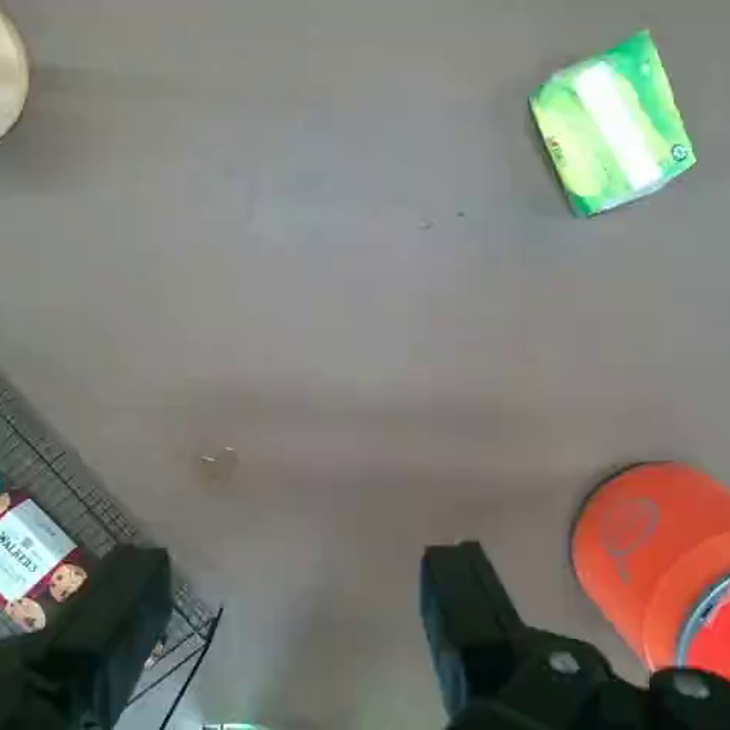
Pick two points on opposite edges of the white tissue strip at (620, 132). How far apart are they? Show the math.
True span ≈ 11.6 cm
Edges: (588, 68), (647, 185)
Span in the image = √((647 - 588)² + (185 - 68)²) = 131 px
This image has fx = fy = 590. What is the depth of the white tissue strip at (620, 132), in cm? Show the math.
Depth = focal length · true span / span in the image = 590 · 11.6 / 131 = 52.2 cm
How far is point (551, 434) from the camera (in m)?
0.630
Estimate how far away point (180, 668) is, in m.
0.677
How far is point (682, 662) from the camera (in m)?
0.458
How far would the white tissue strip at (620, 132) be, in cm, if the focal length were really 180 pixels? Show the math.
Depth = focal length · true span / span in the image = 180 · 11.6 / 131 = 15.9 cm
